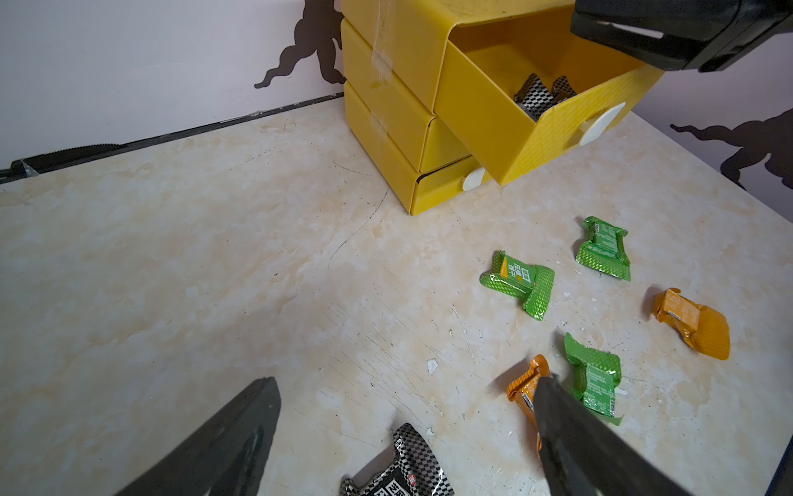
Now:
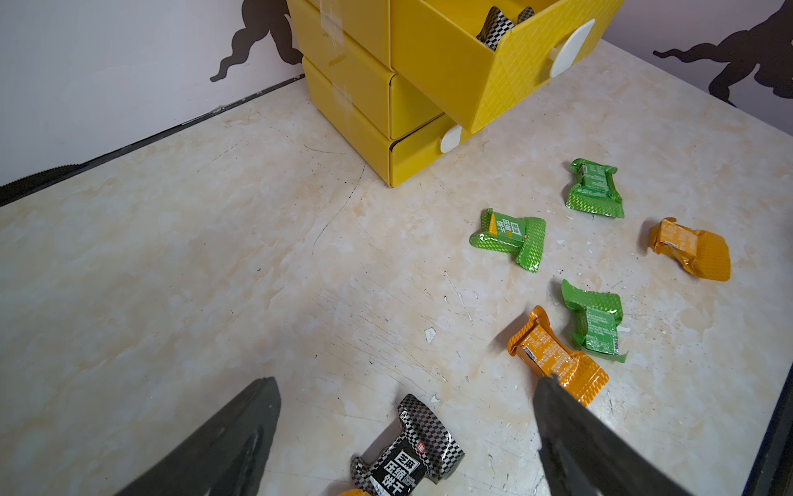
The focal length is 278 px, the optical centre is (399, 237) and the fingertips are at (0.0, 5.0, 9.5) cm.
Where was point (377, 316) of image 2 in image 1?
[383, 339]
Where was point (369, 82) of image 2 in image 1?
[408, 119]
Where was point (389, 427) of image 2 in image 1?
[383, 453]
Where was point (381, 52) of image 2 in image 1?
[425, 97]
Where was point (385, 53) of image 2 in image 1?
[429, 99]
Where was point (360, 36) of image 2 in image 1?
[407, 79]
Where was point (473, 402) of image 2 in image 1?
[467, 441]
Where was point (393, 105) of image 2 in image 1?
[428, 144]
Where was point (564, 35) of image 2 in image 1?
[596, 111]
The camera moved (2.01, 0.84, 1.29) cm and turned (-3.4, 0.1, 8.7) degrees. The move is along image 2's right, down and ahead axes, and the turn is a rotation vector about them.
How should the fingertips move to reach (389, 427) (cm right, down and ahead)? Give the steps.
In image 1: (383, 453)
Lens distortion: small, but non-square pixels can throw off triangulation
Depth ≈ 24.6 cm
Right of the camera ≈ -0.9 cm
Down from the camera ≈ 15.8 cm
From the fingertips = (right, down, depth) - fingertips = (-0.9, 15.8, 24.6) - (0.0, 5.0, 9.5) = (-0.9, 10.8, 15.1) cm
Between the fingers? no
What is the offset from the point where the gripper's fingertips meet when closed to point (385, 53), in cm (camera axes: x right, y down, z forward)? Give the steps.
In image 1: (429, 99)
Lens distortion: small, but non-square pixels can throw off triangulation
Depth ≈ 23.2 cm
Right of the camera ≈ -1.2 cm
Down from the camera ≈ -14.4 cm
From the fingertips = (right, down, depth) - fingertips = (-1.2, -14.4, 23.2) - (0.0, 5.0, 9.5) = (-1.2, -19.4, 13.7) cm
Between the fingers? no
